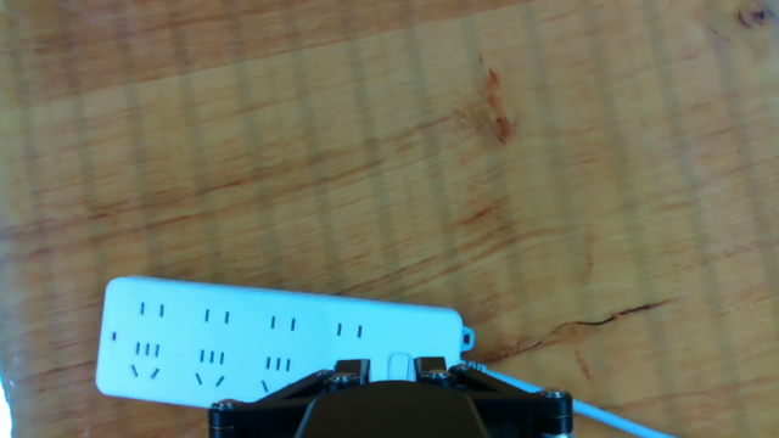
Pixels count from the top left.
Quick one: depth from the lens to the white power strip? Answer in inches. 14 in
